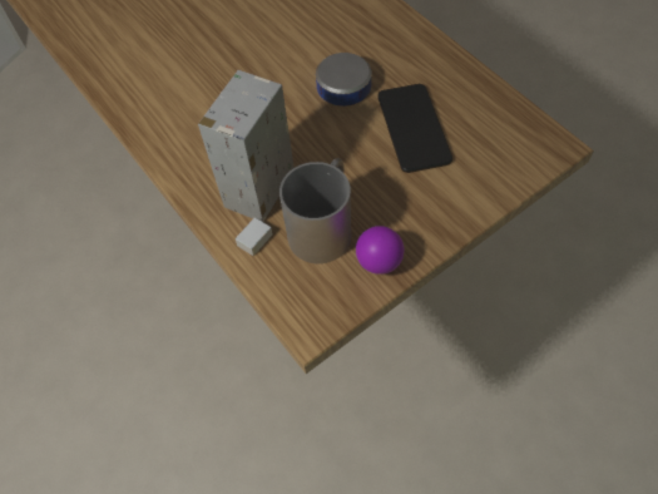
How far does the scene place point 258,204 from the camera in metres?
0.89

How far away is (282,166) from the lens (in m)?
0.92

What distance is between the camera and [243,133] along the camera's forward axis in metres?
0.78

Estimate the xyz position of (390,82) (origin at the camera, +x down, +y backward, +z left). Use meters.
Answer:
(-0.257, -1.049, -0.096)

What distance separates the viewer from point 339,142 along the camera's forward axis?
3.256 ft

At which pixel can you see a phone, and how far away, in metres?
[414,128], 0.989 metres

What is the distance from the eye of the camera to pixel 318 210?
0.93 metres

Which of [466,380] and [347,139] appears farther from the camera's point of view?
[466,380]

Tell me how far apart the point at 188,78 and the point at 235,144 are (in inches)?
13.16

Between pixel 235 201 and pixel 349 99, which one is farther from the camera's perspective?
pixel 349 99

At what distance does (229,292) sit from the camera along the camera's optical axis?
1.55 meters

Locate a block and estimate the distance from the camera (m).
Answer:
[253,236], 0.893 m

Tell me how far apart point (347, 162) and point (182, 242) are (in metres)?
0.76

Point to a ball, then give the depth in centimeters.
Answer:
(380, 250), 83.1 centimeters

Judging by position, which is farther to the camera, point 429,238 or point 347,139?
point 347,139

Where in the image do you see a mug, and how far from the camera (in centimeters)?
(317,199), 90.9 centimeters

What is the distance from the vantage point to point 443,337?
147.4 cm

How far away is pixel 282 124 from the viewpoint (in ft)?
2.83

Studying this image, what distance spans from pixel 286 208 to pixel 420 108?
1.045ft

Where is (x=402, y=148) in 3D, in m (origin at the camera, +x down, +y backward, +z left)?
(-0.142, -0.971, -0.107)

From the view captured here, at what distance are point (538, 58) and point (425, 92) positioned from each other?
1.01 m
